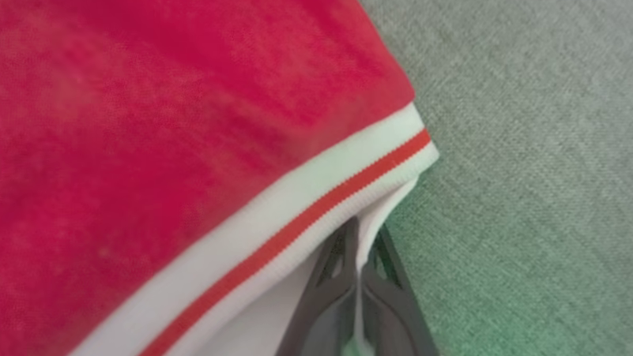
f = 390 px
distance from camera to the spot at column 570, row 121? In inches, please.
4
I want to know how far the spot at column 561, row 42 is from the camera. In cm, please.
11
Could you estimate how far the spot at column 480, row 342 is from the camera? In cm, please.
11
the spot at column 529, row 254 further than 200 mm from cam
No.
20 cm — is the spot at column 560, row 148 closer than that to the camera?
Yes.
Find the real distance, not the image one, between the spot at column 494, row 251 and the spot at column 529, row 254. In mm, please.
12
